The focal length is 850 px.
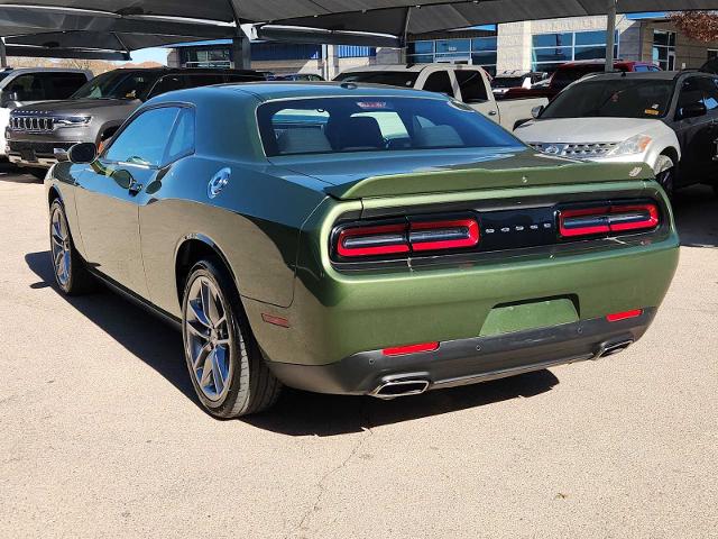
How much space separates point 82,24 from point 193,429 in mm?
20312

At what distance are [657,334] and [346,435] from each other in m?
2.41

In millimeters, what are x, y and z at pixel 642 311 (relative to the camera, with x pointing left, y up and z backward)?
(-1267, -188, -3816)

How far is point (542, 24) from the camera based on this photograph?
44.9m

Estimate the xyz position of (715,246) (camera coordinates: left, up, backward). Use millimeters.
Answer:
(-3414, 220, -8180)

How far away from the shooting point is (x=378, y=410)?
4.05 m

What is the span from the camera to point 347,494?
3.21m

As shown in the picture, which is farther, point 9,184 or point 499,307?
point 9,184

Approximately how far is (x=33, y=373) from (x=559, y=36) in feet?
144

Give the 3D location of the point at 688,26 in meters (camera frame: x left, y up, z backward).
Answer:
(-16.50, 12.17, -42.75)

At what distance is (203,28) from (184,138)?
61.6ft

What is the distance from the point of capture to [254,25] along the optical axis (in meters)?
21.8

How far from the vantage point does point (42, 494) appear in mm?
3238

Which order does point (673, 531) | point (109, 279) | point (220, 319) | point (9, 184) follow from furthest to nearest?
point (9, 184)
point (109, 279)
point (220, 319)
point (673, 531)

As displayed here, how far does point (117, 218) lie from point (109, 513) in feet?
7.27

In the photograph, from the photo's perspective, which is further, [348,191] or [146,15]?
[146,15]

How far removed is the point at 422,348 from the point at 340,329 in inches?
13.8

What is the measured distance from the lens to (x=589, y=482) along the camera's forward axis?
3.29 m

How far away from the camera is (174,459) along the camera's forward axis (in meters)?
3.53

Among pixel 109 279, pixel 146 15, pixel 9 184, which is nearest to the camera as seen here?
pixel 109 279

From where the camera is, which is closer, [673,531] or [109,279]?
[673,531]

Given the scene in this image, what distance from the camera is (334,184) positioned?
3.29 m

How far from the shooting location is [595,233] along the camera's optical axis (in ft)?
12.0
